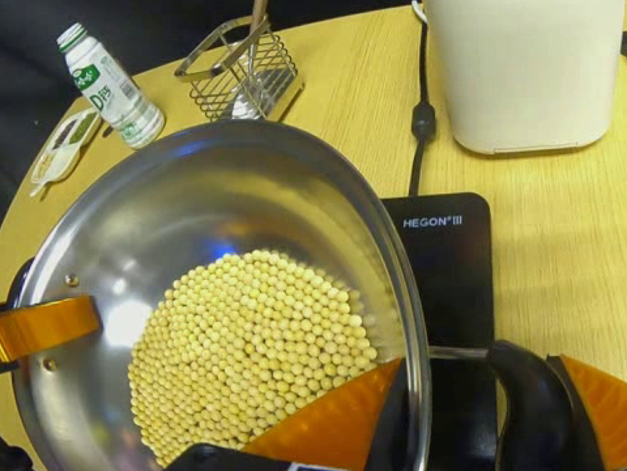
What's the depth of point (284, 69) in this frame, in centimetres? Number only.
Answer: 42.5
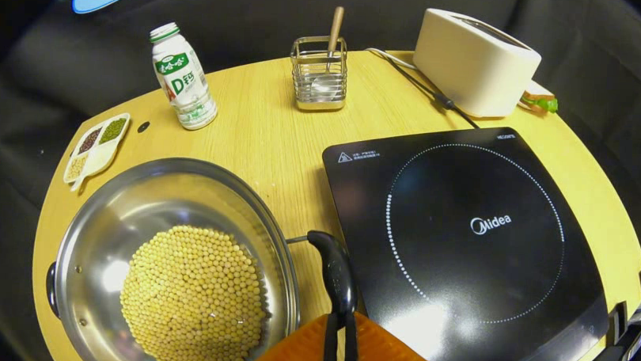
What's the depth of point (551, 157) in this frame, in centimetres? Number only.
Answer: 28.3
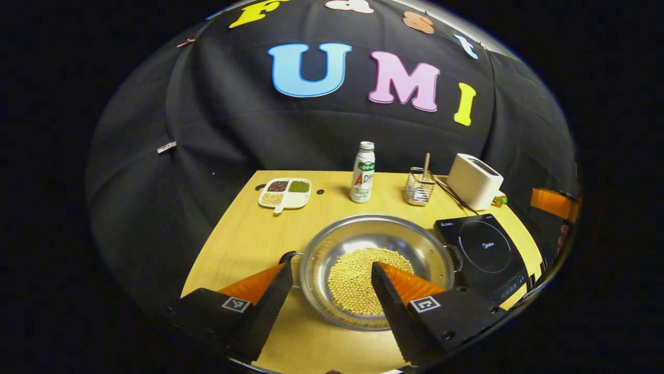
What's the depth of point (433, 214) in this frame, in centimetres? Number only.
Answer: 44.5
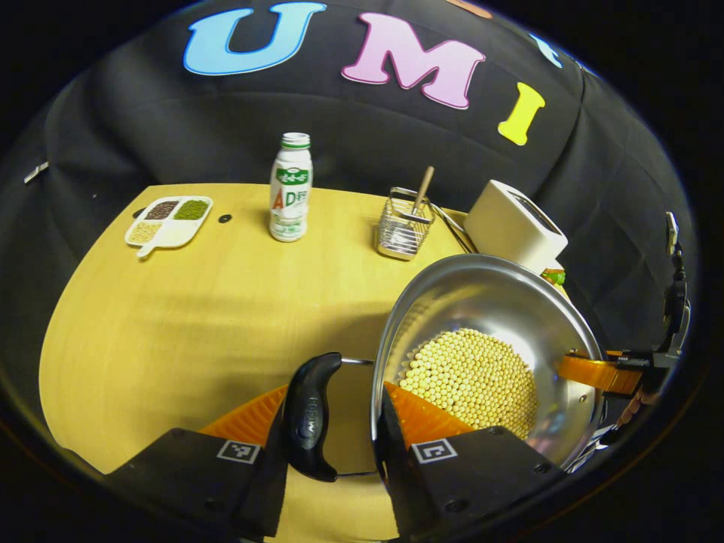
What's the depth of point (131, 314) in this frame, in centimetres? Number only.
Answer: 21.6
